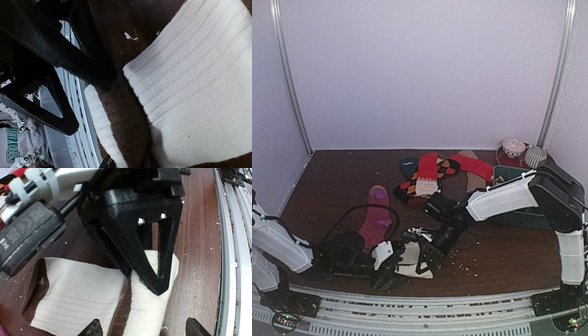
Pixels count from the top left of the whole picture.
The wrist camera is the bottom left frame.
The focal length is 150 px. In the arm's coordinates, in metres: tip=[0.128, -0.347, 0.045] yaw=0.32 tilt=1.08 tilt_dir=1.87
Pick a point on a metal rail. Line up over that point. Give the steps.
Metal rail: pixel (243, 273)
Going straight down, the gripper lands at: (143, 326)
Gap right in the image ≈ 0.130 m
Gap up in the image ≈ 0.058 m
Image right, in the arm's axes = (cos(yaw), sin(yaw)) = (cos(0.32), sin(0.32)) = (0.949, 0.315)
Image up, in the arm's axes = (-sin(yaw), cos(yaw)) = (-0.315, 0.949)
Move = gap right · image right + gap up · image up = 0.130 · (0.949, 0.315) + 0.058 · (-0.315, 0.949) = (0.105, 0.096) m
Target = tip + move = (0.128, -0.347) + (0.105, 0.096) = (0.233, -0.251) m
Length of the move = √(0.105² + 0.096²) = 0.142 m
Already lined up (within 0.02 m)? 0.142 ≥ 0.02, so no
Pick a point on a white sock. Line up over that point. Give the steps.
White sock: pixel (74, 295)
Going straight down, the gripper lands at: (143, 326)
Gap right in the image ≈ -0.069 m
Gap up in the image ≈ 0.028 m
Image right, in the arm's axes = (cos(yaw), sin(yaw)) = (cos(0.32), sin(0.32)) = (0.949, 0.315)
Image up, in the arm's axes = (-sin(yaw), cos(yaw)) = (-0.315, 0.949)
Move = gap right · image right + gap up · image up = -0.069 · (0.949, 0.315) + 0.028 · (-0.315, 0.949) = (-0.074, 0.005) m
Target = tip + move = (0.128, -0.347) + (-0.074, 0.005) = (0.054, -0.342) m
Length of the move = √((-0.074)² + 0.005²) = 0.074 m
Already lined up (within 0.02 m)? 0.074 ≥ 0.02, so no
